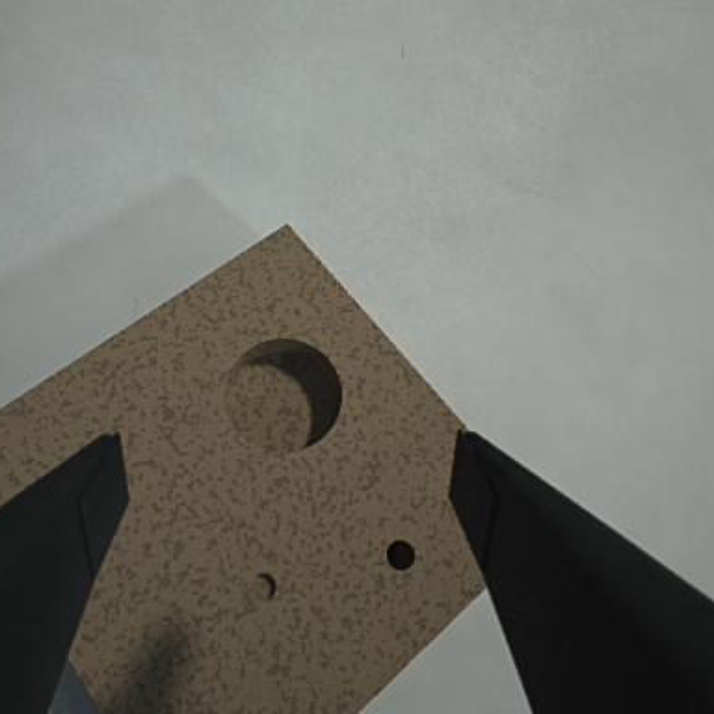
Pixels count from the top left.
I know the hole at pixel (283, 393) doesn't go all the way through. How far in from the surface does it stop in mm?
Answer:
18
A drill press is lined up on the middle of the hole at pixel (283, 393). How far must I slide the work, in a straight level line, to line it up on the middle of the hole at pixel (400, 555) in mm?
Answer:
77
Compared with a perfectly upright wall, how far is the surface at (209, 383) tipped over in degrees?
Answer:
90
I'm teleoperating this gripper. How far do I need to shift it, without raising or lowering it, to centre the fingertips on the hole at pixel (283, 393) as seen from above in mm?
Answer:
42
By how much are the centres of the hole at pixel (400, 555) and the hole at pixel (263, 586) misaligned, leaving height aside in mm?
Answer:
53
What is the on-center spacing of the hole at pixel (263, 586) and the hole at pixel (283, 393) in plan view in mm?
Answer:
74
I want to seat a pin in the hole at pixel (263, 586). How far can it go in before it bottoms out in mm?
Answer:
4
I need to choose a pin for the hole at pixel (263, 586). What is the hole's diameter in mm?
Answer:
9
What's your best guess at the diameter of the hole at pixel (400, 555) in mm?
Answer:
11
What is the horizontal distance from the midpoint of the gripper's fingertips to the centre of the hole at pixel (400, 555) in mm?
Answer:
50
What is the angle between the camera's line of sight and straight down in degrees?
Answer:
21
